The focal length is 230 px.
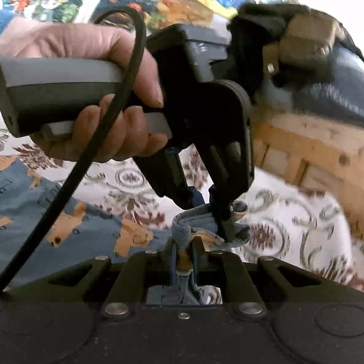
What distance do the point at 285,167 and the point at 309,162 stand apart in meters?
0.09

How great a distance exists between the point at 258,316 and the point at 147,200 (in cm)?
29.4

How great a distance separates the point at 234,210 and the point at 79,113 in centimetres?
12.9

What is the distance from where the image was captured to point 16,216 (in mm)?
217

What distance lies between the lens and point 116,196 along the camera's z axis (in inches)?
12.67

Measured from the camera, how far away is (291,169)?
0.54 metres

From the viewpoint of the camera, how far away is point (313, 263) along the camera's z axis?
0.709 ft

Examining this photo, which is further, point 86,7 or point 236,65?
point 86,7

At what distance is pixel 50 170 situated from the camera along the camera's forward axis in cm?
36.7

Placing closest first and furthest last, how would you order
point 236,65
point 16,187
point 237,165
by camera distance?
point 237,165, point 16,187, point 236,65

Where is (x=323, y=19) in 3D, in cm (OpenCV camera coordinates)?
(42.3, -49.8, 46.0)

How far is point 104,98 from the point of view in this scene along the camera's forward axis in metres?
0.11

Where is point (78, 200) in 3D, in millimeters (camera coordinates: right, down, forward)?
(-137, 24, 280)

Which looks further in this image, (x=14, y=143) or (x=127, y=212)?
(x=14, y=143)

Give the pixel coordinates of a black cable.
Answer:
[83, 160]

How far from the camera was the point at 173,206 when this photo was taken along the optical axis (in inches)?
13.86

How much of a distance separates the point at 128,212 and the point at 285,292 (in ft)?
0.88

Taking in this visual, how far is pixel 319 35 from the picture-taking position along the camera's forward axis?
43.2cm
